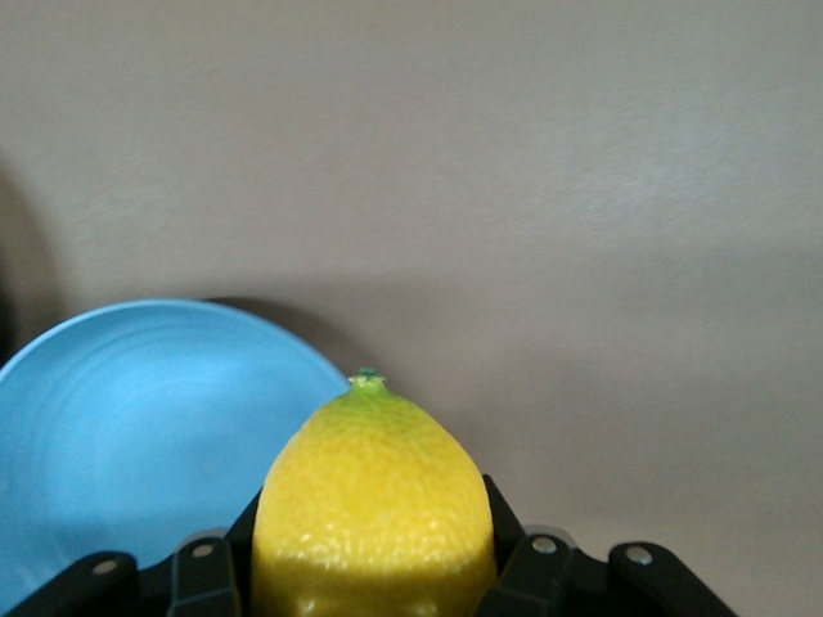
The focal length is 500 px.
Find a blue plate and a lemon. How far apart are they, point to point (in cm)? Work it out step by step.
Blue plate: at (149, 411), depth ≈ 23.1 cm
Lemon: at (373, 523), depth ≈ 10.5 cm
Offset across the image ≈ 11.5 cm
Depth offset = 23.1 - 10.5 = 12.6 cm
Total distance = √(offset across the image² + depth offset²) = √(11.5² + 12.6²) = 17.1 cm
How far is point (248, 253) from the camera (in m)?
0.231
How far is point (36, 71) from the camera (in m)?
0.221
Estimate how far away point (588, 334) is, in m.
0.234
